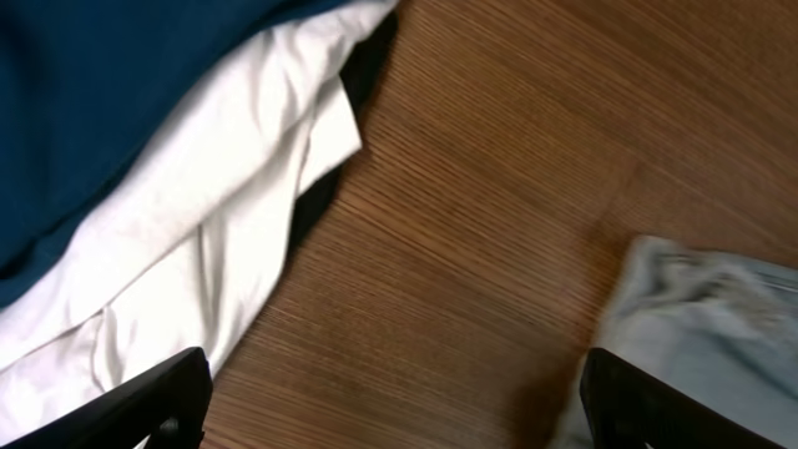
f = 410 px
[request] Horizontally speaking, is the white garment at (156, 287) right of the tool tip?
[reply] no
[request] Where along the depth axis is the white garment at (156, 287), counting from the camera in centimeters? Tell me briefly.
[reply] The range from the camera to the white garment at (156, 287) is 15.8 cm.
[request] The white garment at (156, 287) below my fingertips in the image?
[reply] No.
